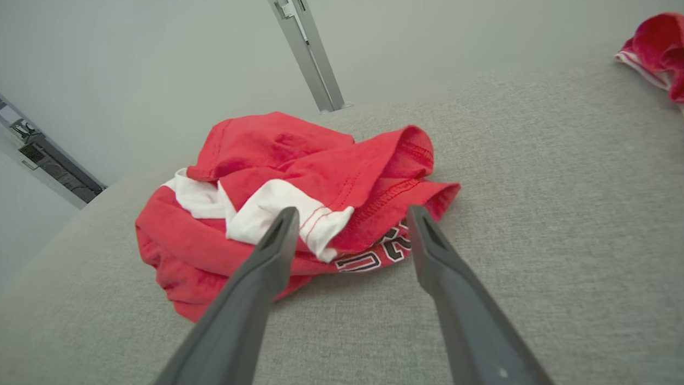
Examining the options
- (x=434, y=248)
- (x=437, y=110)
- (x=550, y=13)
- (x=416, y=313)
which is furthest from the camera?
(x=550, y=13)

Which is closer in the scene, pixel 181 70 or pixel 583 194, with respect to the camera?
pixel 583 194

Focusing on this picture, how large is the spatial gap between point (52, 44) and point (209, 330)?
3.607 ft

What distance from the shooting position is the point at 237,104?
76.6 centimetres

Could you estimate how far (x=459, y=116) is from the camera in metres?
0.260

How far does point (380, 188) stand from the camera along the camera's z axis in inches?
5.89

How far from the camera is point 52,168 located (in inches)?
37.41

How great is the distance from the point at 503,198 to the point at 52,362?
1.337ft

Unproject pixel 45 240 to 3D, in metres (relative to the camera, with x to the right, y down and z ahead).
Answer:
(-0.884, 0.142, 0.761)

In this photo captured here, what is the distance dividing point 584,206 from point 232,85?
2.562ft

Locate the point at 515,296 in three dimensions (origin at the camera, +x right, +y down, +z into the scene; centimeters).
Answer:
(8.8, 5.3, 13.5)

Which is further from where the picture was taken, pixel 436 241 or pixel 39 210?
pixel 39 210

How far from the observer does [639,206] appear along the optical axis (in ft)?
0.466

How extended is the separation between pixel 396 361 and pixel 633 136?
8.51 inches

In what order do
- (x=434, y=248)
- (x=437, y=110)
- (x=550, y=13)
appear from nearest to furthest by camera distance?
(x=434, y=248) < (x=437, y=110) < (x=550, y=13)

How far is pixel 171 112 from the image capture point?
0.811 metres

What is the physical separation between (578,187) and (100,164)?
1380 millimetres

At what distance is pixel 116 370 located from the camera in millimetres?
196

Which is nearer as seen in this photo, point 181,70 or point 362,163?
point 362,163

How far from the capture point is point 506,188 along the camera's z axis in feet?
0.593

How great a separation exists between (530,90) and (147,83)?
3.003 ft

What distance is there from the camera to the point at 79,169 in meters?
1.032

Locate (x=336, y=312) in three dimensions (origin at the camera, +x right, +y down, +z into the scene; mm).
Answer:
(-3, 73, 163)
